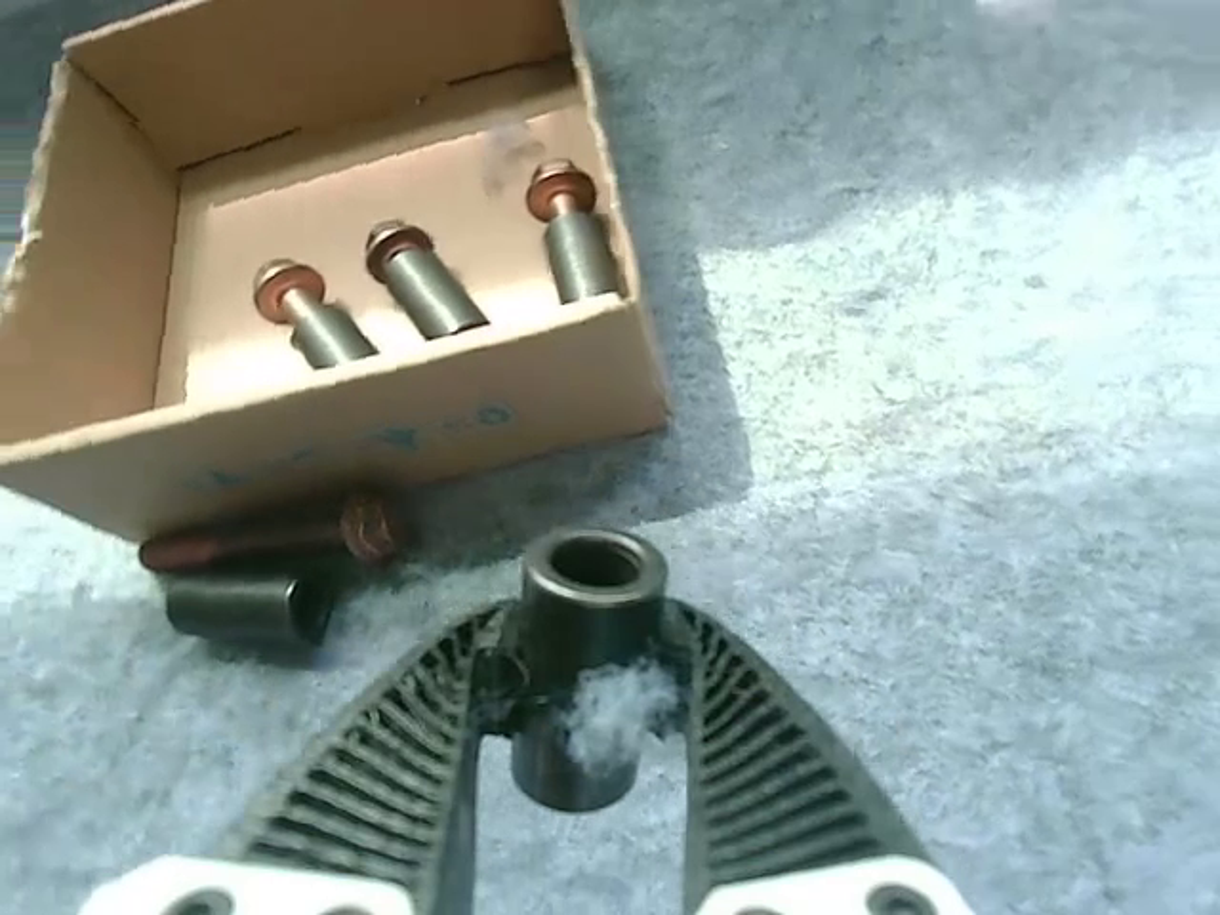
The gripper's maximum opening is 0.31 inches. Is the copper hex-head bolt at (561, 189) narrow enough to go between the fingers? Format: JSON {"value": false}
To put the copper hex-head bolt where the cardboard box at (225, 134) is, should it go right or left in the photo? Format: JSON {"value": "left"}
